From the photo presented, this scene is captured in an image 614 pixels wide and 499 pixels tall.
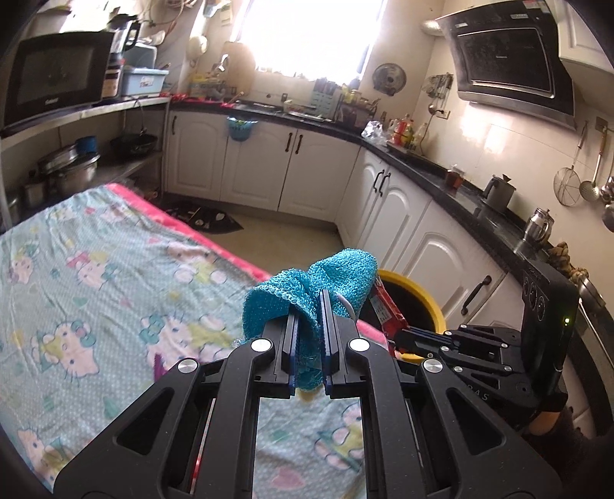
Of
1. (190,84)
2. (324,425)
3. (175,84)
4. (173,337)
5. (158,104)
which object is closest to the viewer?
(324,425)

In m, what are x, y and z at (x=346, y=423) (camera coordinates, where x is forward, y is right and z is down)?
(0.217, 0.047, 0.210)

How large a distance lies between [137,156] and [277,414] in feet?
4.80

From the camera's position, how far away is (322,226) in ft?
5.66

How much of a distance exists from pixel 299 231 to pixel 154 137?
1.20 meters

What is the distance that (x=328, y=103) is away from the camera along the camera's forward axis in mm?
1681

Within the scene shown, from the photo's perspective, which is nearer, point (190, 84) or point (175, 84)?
point (175, 84)

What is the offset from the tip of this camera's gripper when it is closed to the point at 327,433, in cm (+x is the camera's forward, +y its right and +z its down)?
(7.2, 2.4, 17.8)

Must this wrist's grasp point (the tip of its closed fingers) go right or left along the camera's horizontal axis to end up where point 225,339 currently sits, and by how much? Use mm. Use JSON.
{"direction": "left", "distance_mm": 105}

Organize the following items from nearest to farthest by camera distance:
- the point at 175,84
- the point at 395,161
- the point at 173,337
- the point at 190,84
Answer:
the point at 173,337, the point at 395,161, the point at 175,84, the point at 190,84

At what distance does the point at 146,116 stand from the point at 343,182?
1417mm

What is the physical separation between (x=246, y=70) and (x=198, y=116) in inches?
26.49

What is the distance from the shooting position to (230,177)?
1455 millimetres

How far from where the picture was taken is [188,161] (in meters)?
1.35

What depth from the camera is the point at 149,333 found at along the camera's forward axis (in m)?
0.24

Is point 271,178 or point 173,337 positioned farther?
point 271,178

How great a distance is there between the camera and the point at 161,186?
1377mm

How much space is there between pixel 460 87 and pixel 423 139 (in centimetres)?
52.2

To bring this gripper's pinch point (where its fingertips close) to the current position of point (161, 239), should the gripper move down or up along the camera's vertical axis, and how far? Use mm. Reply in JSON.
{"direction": "up", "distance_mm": 44}

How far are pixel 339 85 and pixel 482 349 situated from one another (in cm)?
202.9

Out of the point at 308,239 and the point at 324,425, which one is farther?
the point at 308,239

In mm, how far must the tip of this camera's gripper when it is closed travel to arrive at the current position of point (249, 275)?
267

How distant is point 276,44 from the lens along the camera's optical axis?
4.653 feet

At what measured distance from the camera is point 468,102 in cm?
108.4

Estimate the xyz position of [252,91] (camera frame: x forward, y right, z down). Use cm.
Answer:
(160.2, -43.8, -124.7)

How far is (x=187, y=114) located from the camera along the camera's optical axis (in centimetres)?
117.4

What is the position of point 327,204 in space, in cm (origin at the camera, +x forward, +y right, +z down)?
(163.0, 14.9, -27.5)
